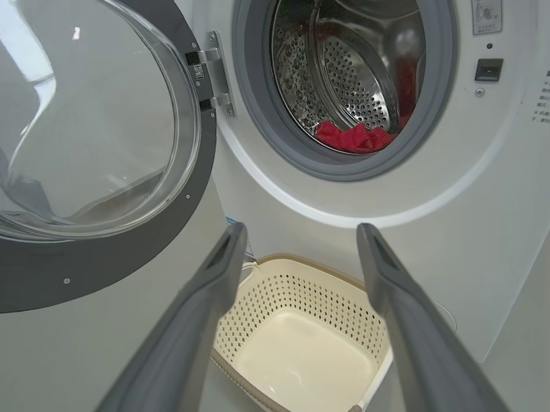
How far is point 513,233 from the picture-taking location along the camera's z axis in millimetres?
296

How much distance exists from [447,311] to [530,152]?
0.258 meters

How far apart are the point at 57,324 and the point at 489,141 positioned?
2.903 ft

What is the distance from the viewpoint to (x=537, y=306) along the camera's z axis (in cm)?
49.4

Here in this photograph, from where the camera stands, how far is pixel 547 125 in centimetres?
23.7

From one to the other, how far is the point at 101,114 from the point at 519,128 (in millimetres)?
467

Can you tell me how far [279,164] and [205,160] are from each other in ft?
0.403

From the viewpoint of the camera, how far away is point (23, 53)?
0.998 ft

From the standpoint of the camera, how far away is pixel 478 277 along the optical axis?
1.136 feet

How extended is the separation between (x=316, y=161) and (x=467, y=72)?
0.732 feet

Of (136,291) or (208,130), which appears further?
(136,291)

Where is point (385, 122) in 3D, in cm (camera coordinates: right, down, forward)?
(27.4, -20.9, 70.0)

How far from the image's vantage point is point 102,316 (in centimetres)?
64.7

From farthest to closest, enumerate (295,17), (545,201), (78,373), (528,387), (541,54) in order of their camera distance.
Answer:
1. (295,17)
2. (78,373)
3. (528,387)
4. (545,201)
5. (541,54)

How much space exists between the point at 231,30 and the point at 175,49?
3.36 inches

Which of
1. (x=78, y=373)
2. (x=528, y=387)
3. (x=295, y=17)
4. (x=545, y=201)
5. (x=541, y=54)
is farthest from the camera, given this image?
(x=295, y=17)

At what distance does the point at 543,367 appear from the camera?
40.2 centimetres

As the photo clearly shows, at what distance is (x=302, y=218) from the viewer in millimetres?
489

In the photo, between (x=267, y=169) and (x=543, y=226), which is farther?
(x=267, y=169)

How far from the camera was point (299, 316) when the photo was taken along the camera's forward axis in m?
0.550

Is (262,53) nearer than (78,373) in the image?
Yes

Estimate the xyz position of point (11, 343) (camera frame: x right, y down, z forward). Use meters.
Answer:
(-0.592, 0.308, 0.613)

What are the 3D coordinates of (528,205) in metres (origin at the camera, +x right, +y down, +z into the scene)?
(0.265, -0.001, 0.274)
